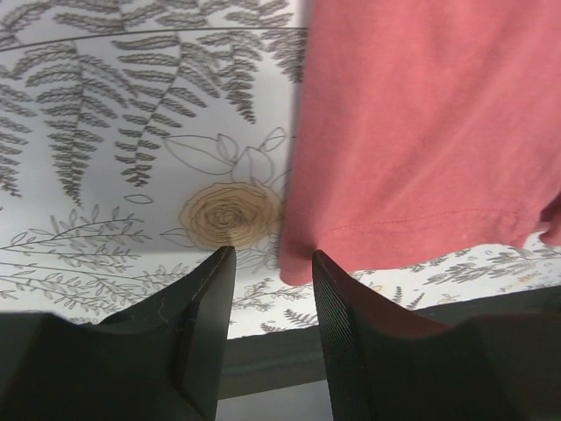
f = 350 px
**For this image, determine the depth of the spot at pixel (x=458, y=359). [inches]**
1.4 in

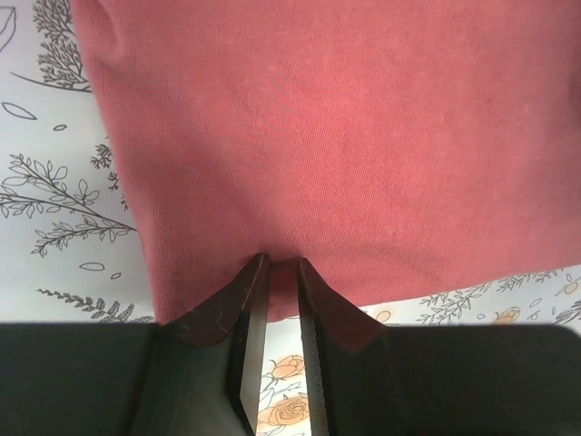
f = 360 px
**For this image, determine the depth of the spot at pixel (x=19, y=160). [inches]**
4.5 in

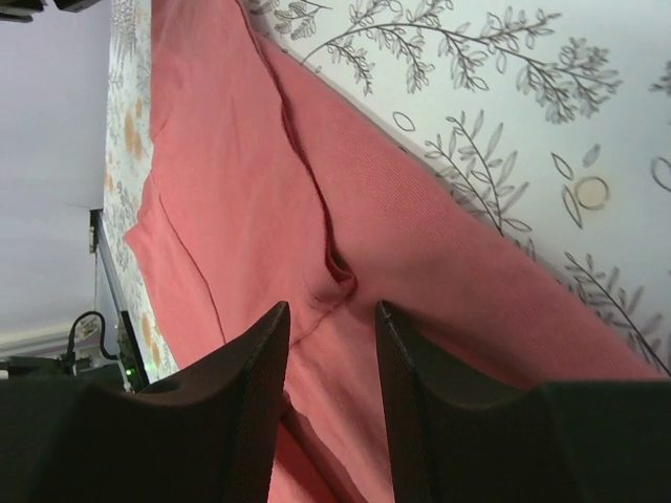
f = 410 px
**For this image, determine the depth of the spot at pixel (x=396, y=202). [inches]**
5.1 in

